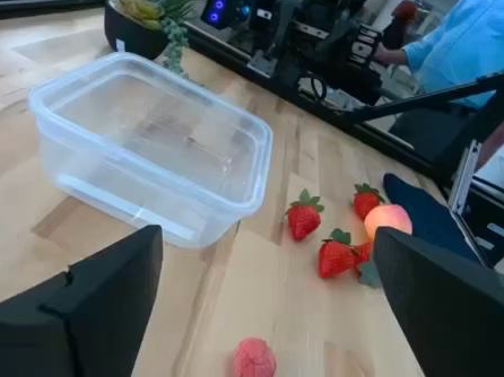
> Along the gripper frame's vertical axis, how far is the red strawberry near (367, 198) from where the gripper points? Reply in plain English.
It's 13.1 cm down in the gripper's frame.
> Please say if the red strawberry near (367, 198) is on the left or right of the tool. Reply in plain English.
Confirmed: right.
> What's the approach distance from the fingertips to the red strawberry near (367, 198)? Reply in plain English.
Roughly 33.9 cm ahead of the tips.
